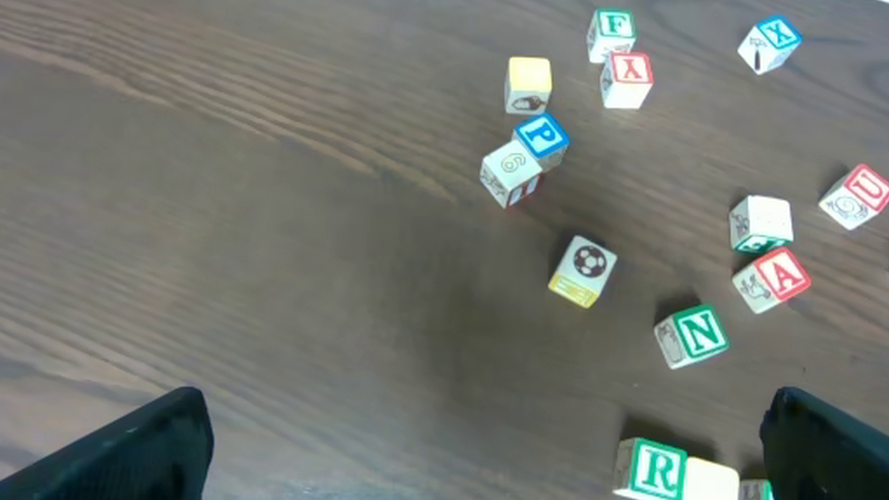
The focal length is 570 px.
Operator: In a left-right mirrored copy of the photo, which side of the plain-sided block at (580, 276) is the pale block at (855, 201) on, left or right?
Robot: left
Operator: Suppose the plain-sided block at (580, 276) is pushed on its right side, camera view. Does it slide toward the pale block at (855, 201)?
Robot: no
